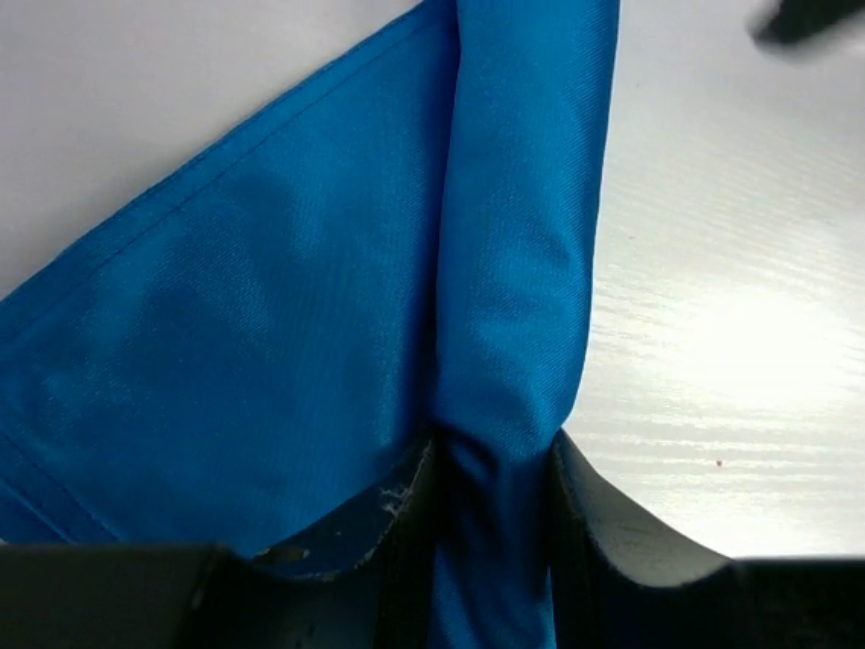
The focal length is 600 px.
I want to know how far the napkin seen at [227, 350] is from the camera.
Roughly 13.3 cm.
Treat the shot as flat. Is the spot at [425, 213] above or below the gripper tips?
The spot at [425, 213] appears above the gripper tips in the shot.
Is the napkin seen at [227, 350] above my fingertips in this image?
Yes.
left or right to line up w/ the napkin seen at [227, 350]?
Confirmed: left.
